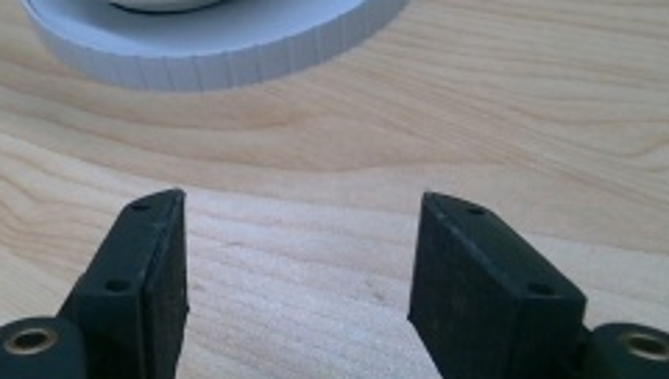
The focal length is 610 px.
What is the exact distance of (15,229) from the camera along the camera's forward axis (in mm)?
172

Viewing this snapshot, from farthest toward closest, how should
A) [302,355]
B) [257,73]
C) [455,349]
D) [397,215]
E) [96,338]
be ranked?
[257,73] → [397,215] → [302,355] → [455,349] → [96,338]

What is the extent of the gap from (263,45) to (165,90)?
3.8 centimetres

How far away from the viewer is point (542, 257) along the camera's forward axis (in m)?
0.08

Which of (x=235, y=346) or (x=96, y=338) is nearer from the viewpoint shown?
(x=96, y=338)

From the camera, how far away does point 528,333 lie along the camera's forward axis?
0.08 m

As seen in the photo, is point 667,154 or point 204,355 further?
point 667,154

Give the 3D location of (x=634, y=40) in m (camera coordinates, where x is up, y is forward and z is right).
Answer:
(0.048, 0.213, 0.096)

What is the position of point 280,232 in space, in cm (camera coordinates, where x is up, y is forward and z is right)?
(-1.2, 16.9, -1.6)

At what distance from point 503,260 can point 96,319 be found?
53mm

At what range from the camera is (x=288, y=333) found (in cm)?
15.0

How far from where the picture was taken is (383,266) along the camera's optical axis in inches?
6.38

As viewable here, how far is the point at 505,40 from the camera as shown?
0.21 metres

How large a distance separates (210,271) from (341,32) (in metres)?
0.10

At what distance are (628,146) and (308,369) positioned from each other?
0.367 ft

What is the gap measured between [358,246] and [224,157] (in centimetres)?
5.2

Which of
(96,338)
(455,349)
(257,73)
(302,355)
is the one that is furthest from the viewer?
(257,73)

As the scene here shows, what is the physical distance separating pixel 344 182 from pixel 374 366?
0.06 meters

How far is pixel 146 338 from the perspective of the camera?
0.07 meters

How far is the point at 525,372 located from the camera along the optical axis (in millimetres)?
77

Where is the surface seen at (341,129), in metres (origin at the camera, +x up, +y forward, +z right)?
(0.019, 0.193, 0.001)

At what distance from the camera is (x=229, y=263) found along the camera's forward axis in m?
0.16
